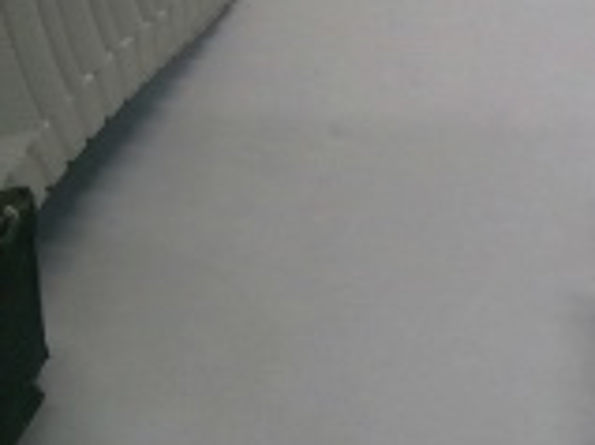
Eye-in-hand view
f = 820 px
What's the camera depth reading for the spot at column 256, row 282, in centimeters? -> The spot at column 256, row 282 sits 11.7 centimeters from the camera.
Roughly how far is the spot at column 379, row 222 from the spot at column 376, row 289 in the actual scene, in centimeters? -> A string stretched from the spot at column 379, row 222 to the spot at column 376, row 289 would measure 1.2 centimeters.
How far back from the lens is the spot at column 338, row 158, in centimeters? -> The spot at column 338, row 158 appears at a camera distance of 12.9 centimeters.
